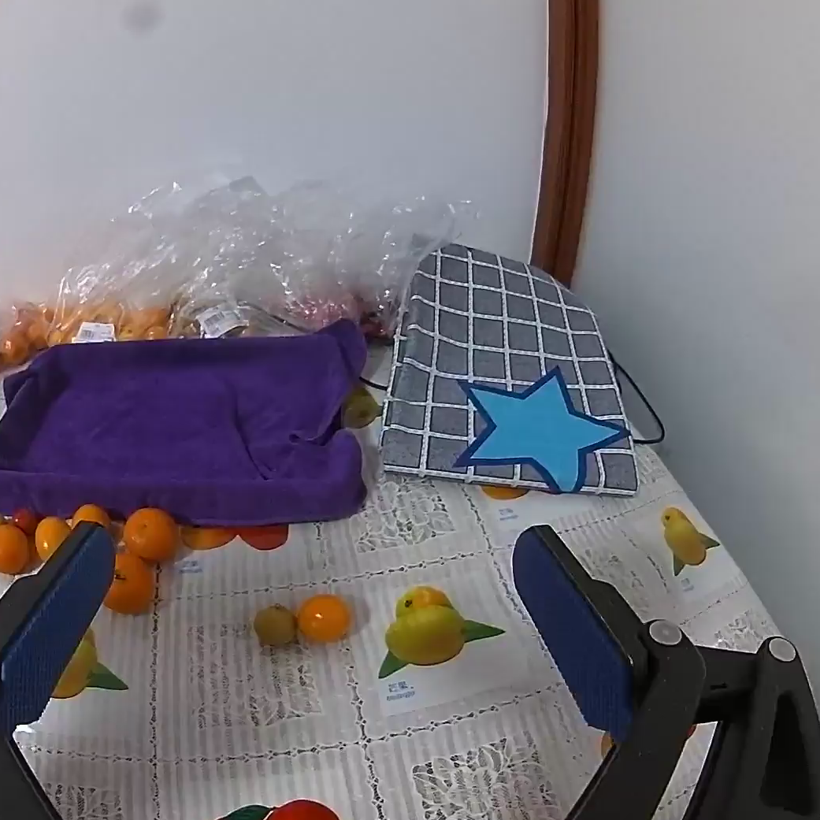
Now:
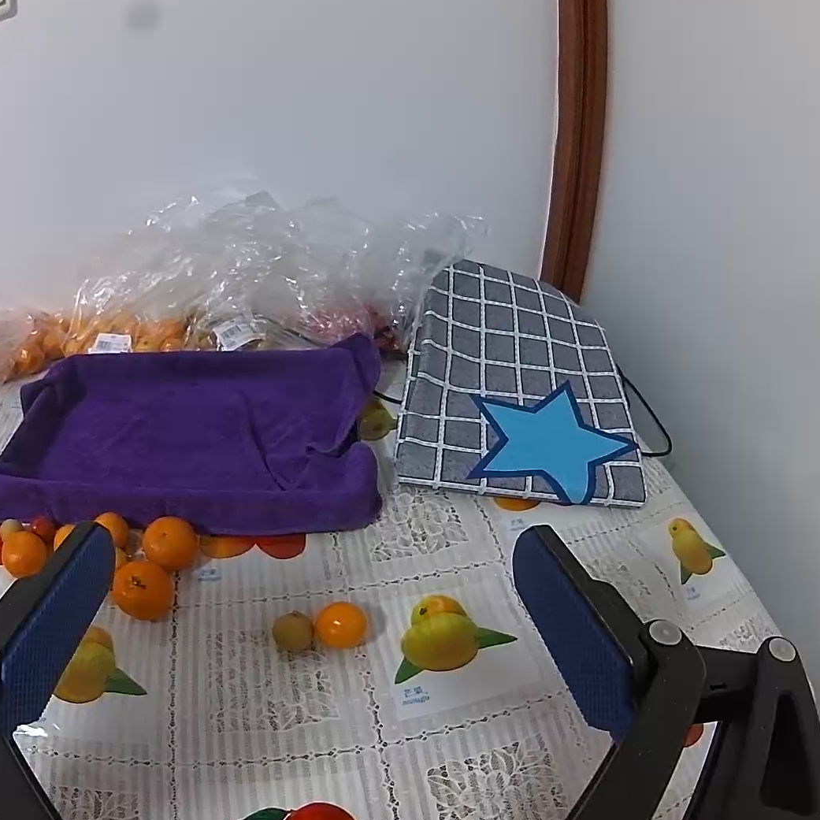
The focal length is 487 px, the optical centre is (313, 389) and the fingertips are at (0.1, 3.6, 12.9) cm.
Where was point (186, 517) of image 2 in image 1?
[167, 507]
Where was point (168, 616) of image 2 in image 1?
[149, 609]
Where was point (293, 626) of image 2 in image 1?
[275, 619]
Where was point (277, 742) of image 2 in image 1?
[259, 738]
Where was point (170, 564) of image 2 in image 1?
[151, 556]
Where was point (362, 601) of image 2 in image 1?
[346, 593]
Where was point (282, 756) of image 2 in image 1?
[264, 752]
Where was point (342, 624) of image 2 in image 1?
[324, 617]
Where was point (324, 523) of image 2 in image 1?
[309, 513]
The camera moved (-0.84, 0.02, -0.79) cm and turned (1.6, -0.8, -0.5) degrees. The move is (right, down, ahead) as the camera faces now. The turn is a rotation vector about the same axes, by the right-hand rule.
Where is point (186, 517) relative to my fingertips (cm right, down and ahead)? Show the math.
Match in image 1: (167, 507)
Lens distortion: too large to triangulate
Estimated depth ~ 35.9 cm
Right of the camera ~ -9.9 cm
Down from the camera ~ 9.8 cm
Offset = (right, down, depth) - fingertips = (-9.9, 9.8, 35.9) - (0.1, 3.6, 12.9) = (-10.0, 6.2, 23.0) cm
Between the fingers? no
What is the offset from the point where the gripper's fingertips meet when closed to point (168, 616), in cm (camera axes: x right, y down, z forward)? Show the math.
Match in image 1: (149, 609)
Lens distortion: too large to triangulate
Estimated depth ~ 30.6 cm
Right of the camera ~ -10.3 cm
Down from the camera ~ 16.0 cm
Offset = (right, down, depth) - fingertips = (-10.3, 16.0, 30.6) - (0.1, 3.6, 12.9) = (-10.4, 12.4, 17.7) cm
Between the fingers? no
